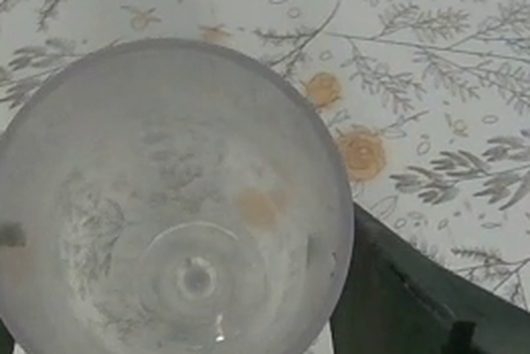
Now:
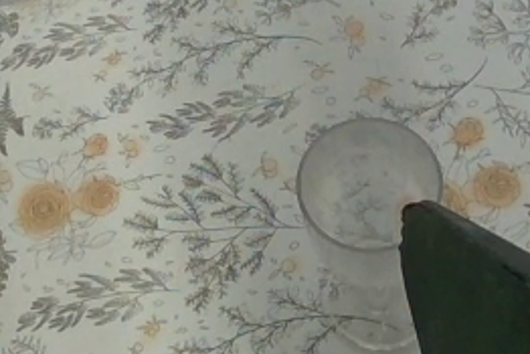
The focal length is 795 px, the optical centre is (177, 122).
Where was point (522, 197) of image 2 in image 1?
[388, 167]
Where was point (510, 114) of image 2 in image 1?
[369, 67]
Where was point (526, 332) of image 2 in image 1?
on the gripper
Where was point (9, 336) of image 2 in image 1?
out of view
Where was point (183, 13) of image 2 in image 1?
out of view
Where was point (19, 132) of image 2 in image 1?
out of view
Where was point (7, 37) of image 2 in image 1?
out of view
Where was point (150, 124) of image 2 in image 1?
out of view
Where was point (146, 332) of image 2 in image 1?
out of view
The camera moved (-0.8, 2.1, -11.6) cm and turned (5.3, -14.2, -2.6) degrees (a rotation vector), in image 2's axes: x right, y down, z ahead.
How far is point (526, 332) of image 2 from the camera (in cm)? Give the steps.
Match in image 1: it moves with the camera, so can't triangulate
Depth ≈ 9.6 cm
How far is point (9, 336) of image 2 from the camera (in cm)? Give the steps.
Match in image 1: out of view, so can't triangulate
Depth ≈ 53.0 cm
